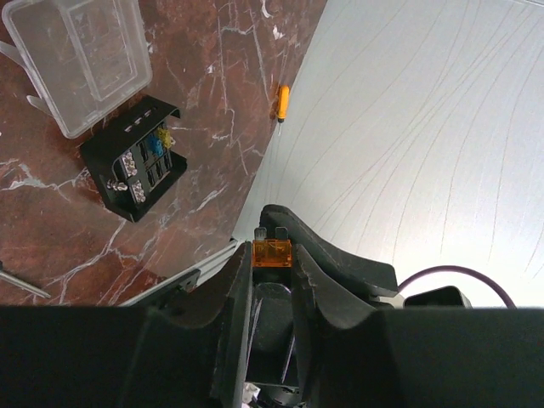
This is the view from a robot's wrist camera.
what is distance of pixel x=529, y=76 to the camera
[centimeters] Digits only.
65.7
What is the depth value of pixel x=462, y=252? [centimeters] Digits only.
71.8
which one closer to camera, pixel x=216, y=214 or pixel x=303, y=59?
pixel x=216, y=214
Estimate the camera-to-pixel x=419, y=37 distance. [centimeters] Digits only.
69.3
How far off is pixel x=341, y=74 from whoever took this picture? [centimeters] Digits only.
73.1
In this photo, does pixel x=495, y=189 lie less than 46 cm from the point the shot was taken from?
no
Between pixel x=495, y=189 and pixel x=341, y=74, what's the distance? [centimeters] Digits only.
40.7
